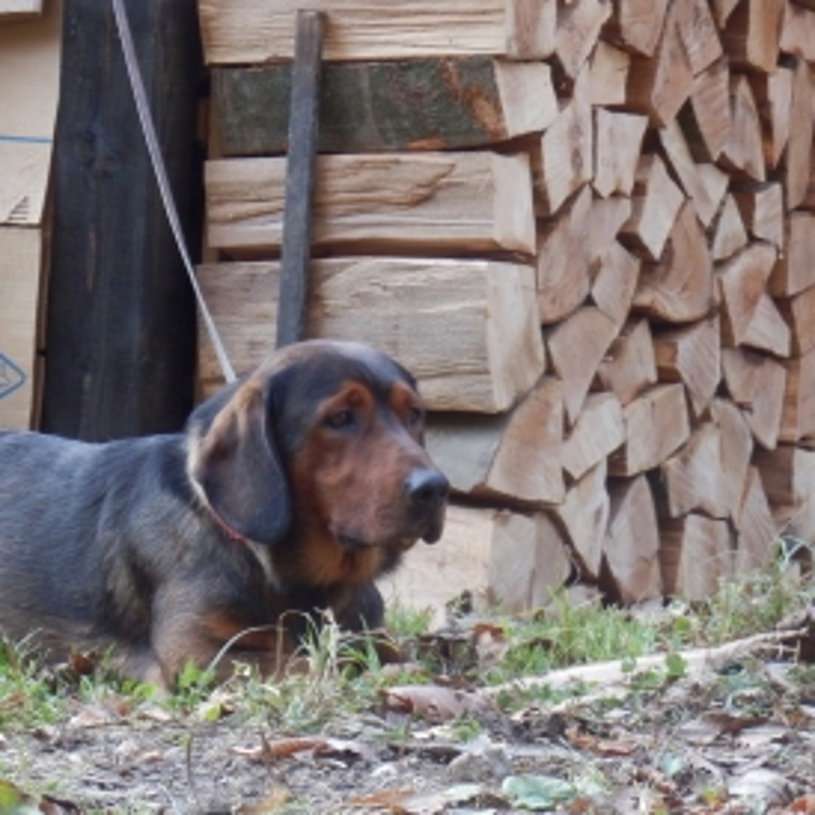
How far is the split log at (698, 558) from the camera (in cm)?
781.2
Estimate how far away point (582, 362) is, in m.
7.027
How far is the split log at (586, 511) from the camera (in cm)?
719.9
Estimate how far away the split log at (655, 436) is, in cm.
753.1
